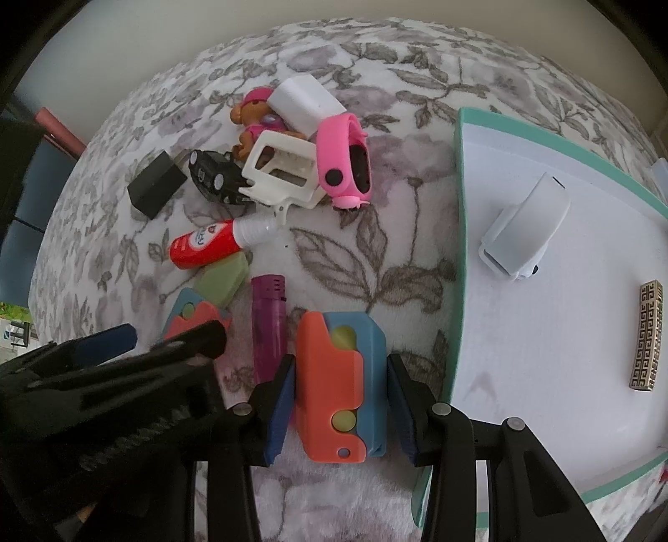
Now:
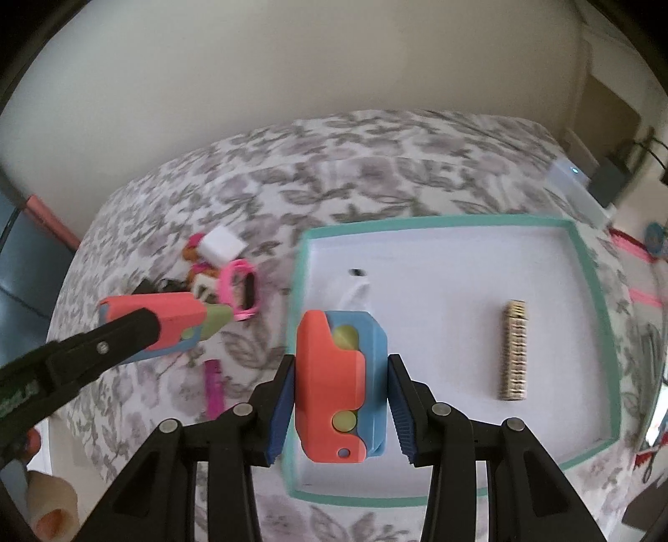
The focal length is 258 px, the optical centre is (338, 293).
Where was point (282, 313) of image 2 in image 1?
[411, 212]
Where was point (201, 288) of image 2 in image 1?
[268, 152]
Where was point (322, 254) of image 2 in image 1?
[471, 148]
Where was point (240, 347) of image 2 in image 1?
[330, 257]
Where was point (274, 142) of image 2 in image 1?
[364, 29]
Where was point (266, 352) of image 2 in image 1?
[379, 273]
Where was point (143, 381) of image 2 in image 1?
[139, 305]
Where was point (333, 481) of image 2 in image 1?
hidden
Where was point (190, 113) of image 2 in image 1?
out of view
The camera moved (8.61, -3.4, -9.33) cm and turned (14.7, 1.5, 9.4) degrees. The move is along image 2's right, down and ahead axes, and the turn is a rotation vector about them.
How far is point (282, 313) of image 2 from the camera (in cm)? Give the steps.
Same point in image 1: (411, 212)
Lens distortion: small
With the camera's turn undone = (411, 212) rotated by (-14.7, -1.5, -9.4) degrees = (392, 271)
Shift in x = 392 − 282 = 110 px
Pixels from centre = 392 − 338 = 54 px
Depth = (focal length × move right − pixels from centre × move ahead) ÷ shift = (258 × 8.61 − 54 × (-9.33)) ÷ 110 = (2221.38 − (-503.82)) ÷ 110 = 2725.2 ÷ 110 = 24.8 cm
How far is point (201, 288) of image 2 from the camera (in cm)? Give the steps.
Same point in image 1: (268, 152)
Lens distortion: too large to triangulate
Depth ≈ 24.5 cm
